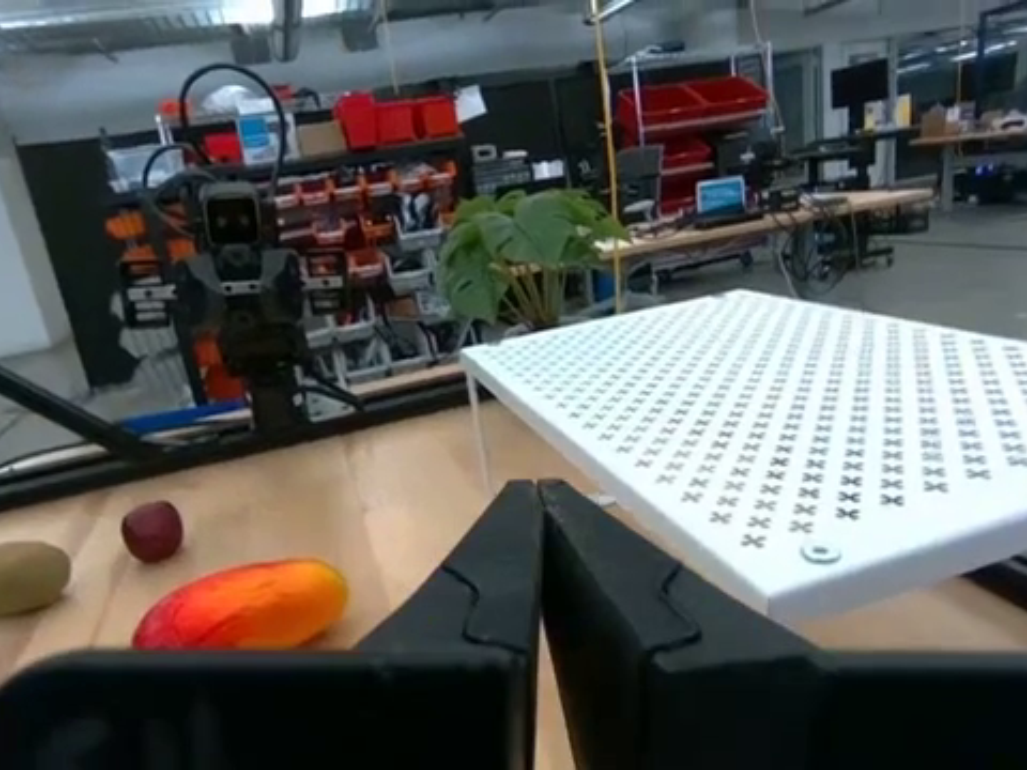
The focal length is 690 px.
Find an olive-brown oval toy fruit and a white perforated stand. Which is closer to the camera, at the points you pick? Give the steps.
Olive-brown oval toy fruit: at (13, 576), depth ≈ 47.9 cm
White perforated stand: at (850, 450), depth ≈ 23.8 cm
Compare the depths: 23.8 < 47.9
Closer to the camera: white perforated stand
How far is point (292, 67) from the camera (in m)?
4.75
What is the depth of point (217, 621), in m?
0.37
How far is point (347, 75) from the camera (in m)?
4.81
